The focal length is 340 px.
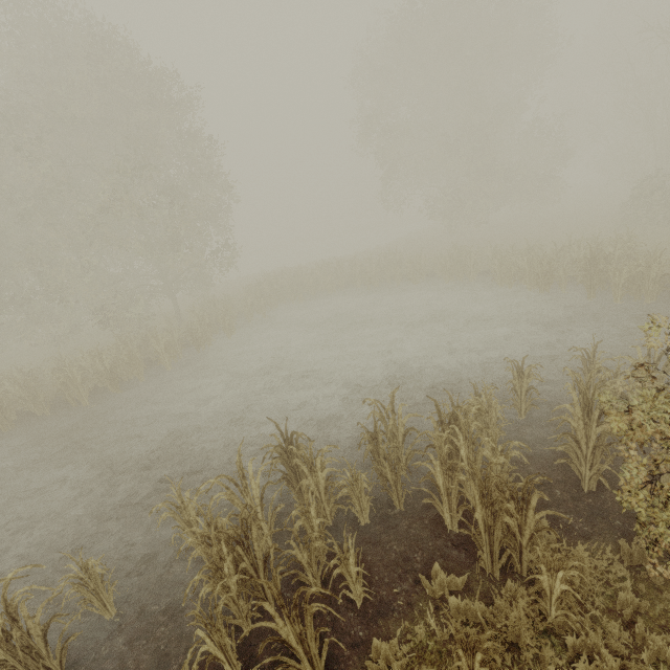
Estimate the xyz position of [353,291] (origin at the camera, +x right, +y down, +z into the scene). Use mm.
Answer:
(1177, -2792, 21531)

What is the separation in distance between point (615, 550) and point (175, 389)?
1302 cm

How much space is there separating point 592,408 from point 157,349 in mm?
14951

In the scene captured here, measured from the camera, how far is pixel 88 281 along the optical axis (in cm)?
1606

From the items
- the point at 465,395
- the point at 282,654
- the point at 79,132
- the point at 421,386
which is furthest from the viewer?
the point at 79,132

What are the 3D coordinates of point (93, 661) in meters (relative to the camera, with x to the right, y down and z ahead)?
(-3.37, 4.56, 4.68)

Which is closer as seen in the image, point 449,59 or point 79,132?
point 79,132

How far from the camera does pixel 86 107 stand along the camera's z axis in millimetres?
14469

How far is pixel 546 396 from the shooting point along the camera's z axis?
7930 mm

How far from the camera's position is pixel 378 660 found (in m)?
3.79

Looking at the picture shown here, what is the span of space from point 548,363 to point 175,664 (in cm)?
996

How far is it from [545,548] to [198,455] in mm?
7637

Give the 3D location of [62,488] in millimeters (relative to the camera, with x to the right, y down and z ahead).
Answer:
(-6996, 3934, 8594)

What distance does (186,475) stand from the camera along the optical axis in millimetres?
8016

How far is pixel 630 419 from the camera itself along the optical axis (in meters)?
3.54

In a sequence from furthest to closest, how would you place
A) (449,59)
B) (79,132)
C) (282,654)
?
(449,59) → (79,132) → (282,654)

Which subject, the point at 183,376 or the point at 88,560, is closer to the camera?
the point at 88,560

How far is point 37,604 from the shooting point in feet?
18.7

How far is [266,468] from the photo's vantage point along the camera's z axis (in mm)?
7656

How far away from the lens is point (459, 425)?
5555 millimetres

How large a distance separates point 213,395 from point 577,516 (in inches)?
412

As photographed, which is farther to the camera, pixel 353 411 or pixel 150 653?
pixel 353 411

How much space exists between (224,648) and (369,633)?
176 centimetres
